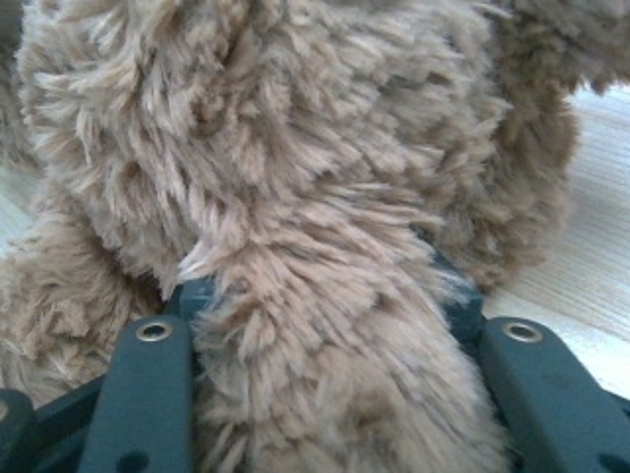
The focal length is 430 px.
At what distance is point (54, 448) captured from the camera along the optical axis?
5.8 centimetres

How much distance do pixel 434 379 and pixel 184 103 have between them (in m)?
0.059

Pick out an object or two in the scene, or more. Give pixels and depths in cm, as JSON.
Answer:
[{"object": "plush limb", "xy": [321, 326], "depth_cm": 6.7}]

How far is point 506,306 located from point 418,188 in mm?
42

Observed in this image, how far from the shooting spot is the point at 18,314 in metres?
0.090

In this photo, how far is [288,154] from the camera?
0.240 feet

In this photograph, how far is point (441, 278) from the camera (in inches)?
2.97

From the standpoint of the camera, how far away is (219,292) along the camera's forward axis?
0.236 feet

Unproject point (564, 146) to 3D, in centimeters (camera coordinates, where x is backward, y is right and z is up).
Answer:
(-10.0, 5.5, 2.0)

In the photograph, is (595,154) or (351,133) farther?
(595,154)

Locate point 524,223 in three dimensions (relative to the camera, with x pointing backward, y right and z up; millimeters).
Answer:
(-102, 47, 3)

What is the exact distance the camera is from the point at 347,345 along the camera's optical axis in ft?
0.216

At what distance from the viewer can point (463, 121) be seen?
8.1cm

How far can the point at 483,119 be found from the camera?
8.5 centimetres

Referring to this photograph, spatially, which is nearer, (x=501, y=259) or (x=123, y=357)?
(x=123, y=357)

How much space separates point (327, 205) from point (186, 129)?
2.8 centimetres

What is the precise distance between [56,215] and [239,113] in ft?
0.208

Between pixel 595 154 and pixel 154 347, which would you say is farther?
pixel 595 154
